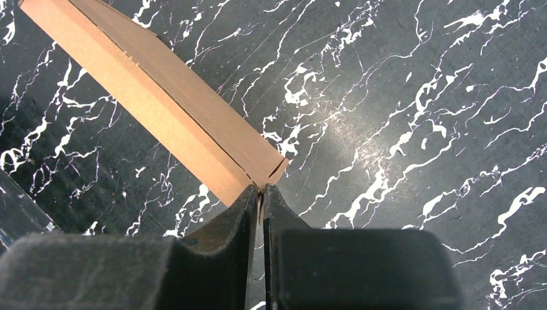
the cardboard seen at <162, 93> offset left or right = left by 57 millimeters
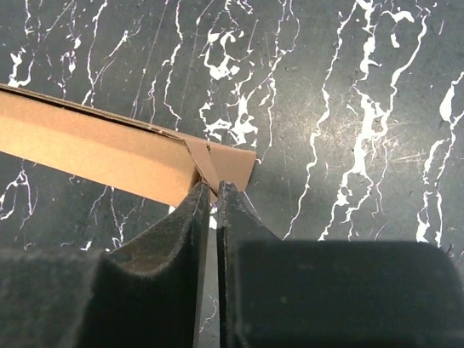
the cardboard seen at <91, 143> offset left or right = left by 56 millimeters
